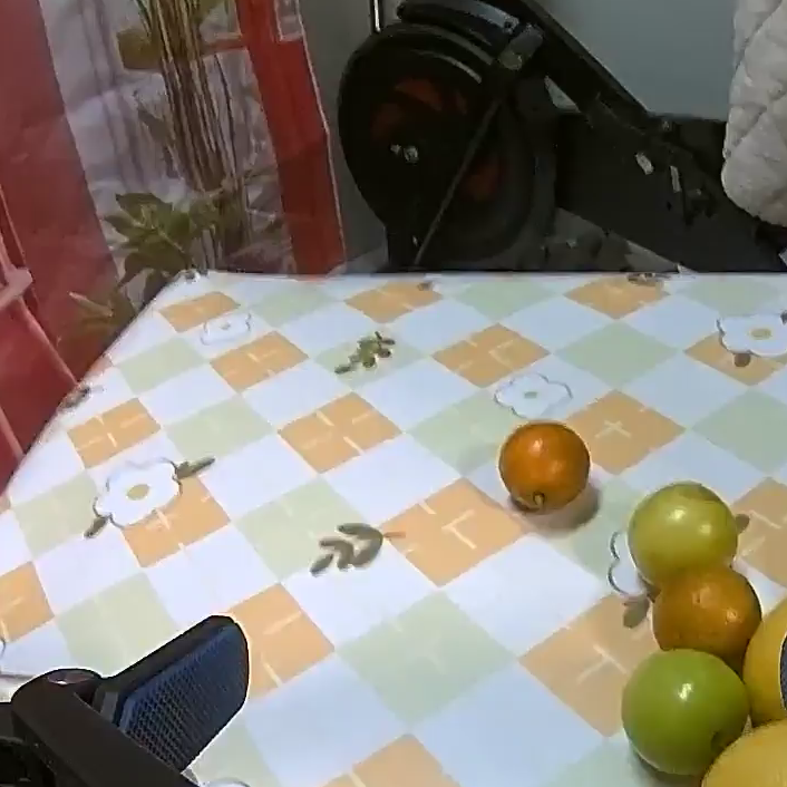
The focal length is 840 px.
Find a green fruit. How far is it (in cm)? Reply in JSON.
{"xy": [682, 699], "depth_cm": 27.4}
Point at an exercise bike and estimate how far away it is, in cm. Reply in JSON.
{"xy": [477, 120], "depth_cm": 126.1}
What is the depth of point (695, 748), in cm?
27.0
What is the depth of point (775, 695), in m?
0.28
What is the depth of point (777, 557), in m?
0.37
